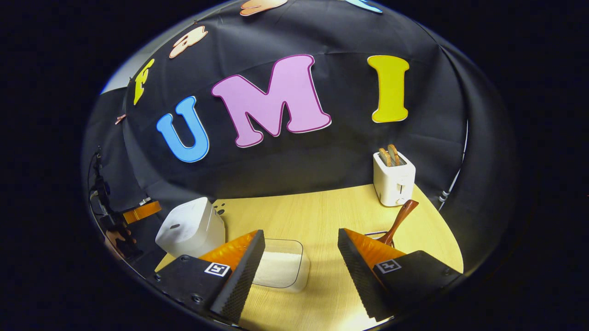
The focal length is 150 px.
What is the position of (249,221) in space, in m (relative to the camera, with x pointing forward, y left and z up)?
(0.639, 0.223, -0.277)

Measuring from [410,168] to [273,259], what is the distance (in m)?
0.576

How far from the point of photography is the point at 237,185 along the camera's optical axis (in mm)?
708

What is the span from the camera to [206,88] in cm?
38.2

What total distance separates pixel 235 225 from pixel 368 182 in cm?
69.3

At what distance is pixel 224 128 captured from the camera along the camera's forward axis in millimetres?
493

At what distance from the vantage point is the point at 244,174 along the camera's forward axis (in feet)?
2.145

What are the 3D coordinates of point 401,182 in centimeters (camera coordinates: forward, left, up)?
(41.0, -35.9, -4.7)

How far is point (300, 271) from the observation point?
26.0 centimetres

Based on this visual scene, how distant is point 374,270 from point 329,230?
1.491 feet

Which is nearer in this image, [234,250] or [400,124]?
[234,250]

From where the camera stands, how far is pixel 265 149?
564 millimetres

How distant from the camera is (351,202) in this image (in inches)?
23.20

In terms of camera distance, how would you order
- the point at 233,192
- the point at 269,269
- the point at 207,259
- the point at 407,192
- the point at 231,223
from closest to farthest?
the point at 207,259 < the point at 269,269 < the point at 407,192 < the point at 231,223 < the point at 233,192

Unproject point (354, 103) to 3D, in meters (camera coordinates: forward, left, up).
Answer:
(0.435, -0.202, 0.263)

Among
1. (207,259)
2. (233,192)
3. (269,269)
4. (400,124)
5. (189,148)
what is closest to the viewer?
(207,259)

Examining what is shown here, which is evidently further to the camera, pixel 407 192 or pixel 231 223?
pixel 231 223

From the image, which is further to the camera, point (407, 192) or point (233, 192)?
point (233, 192)

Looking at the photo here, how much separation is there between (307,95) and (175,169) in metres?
0.798

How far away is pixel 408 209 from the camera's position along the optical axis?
9.37 inches

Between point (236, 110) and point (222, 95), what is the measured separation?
0.285 feet

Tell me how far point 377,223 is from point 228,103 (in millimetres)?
707

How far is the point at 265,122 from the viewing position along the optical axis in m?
0.483
